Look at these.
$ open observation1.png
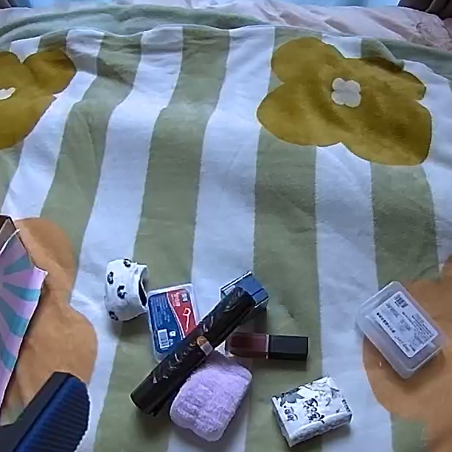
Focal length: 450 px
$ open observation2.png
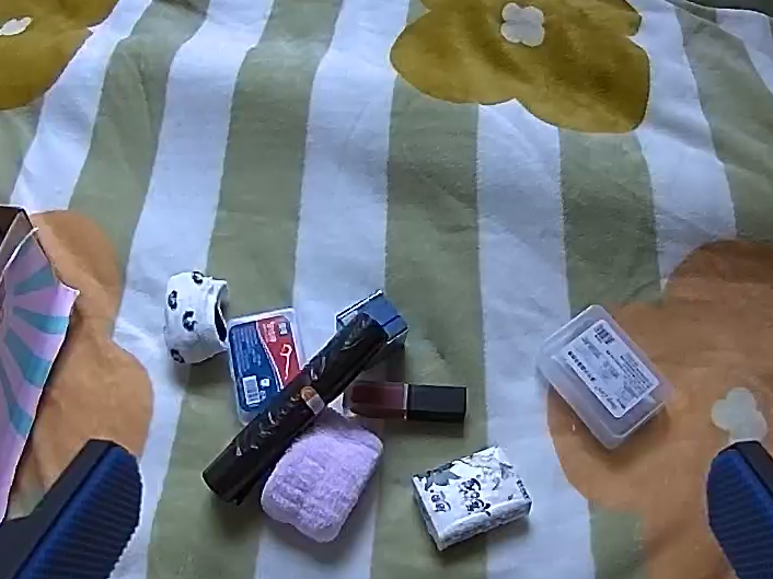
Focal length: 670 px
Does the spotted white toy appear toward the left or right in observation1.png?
left
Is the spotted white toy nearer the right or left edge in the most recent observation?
left
